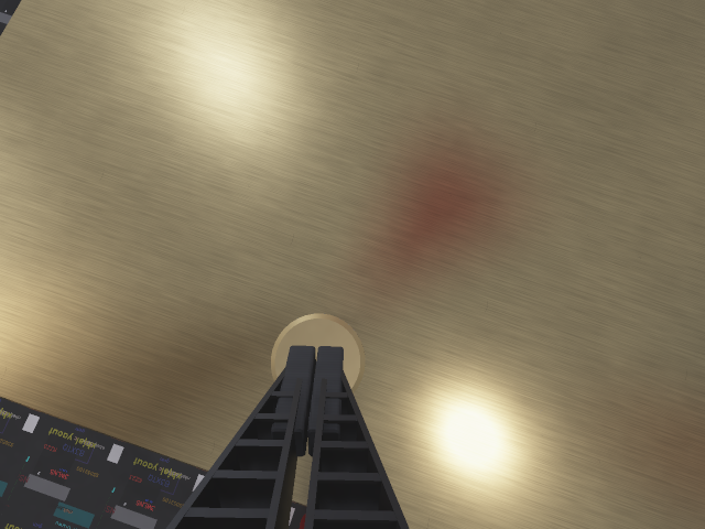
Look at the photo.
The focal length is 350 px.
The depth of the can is 27 centimetres.
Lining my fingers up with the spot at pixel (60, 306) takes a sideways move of 30 centimetres left.
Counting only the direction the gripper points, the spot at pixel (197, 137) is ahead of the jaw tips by 35 centimetres.
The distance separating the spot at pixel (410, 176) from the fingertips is 34 centimetres.
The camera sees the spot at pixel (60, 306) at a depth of 38 centimetres.
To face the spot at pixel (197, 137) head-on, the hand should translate 17 centimetres left and 1 centimetre up.
